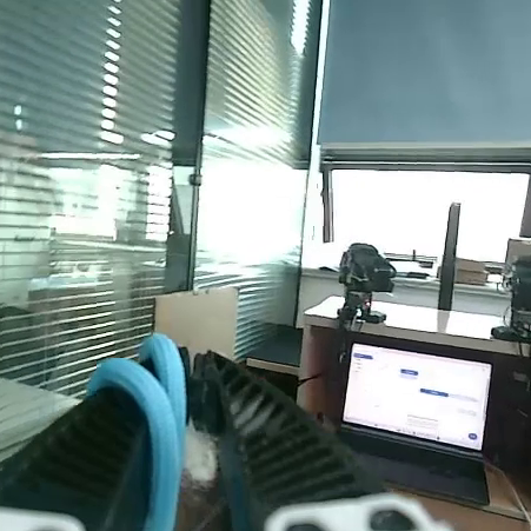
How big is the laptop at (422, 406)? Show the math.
Real size ≈ 32.2 cm
Opposite edges: (410, 489), (430, 355)
Apparent size = sqrt((430 - 410)^2 + (489 - 355)^2) = 135 px
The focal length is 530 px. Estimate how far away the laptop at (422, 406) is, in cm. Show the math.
Depth = focal length * real size / apparent size = 530 * 32.2 / 135 = 126.4 cm
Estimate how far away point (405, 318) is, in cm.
119.5
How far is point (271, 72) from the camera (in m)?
1.668
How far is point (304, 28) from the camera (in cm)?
187.3
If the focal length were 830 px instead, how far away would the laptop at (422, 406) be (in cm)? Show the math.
Depth = focal length * real size / apparent size = 830 * 32.2 / 135 = 198.0 cm
